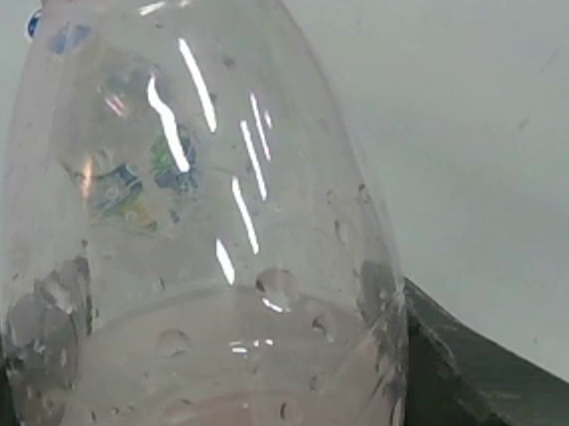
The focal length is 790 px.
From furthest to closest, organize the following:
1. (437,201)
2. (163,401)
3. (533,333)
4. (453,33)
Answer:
(453,33)
(437,201)
(533,333)
(163,401)

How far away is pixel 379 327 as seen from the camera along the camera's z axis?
0.10 meters

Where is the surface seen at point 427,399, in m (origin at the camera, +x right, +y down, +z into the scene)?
(0.018, 0.023, 0.098)

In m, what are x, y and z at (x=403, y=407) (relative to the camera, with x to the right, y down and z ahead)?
(0.016, 0.027, 0.109)

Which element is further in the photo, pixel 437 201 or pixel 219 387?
pixel 437 201

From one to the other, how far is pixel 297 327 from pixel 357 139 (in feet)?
1.41

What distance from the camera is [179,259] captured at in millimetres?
86

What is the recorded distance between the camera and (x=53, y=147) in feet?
0.29

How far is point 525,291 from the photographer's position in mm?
443

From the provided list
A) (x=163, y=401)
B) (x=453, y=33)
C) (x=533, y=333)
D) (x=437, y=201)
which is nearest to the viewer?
(x=163, y=401)

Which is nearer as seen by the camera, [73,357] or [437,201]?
[73,357]

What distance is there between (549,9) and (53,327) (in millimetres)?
524

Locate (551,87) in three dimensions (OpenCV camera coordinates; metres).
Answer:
(0.171, -0.081, 0.510)

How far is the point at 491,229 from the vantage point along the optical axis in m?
0.47

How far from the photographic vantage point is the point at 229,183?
3.46 inches

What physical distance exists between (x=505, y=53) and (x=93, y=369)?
1.610ft

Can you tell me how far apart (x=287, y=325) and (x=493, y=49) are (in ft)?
1.58

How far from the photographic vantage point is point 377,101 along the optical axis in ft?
1.73

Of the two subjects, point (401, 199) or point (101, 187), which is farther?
point (401, 199)

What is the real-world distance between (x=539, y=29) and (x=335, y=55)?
139 millimetres

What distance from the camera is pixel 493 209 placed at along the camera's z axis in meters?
0.47

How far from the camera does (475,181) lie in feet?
1.59
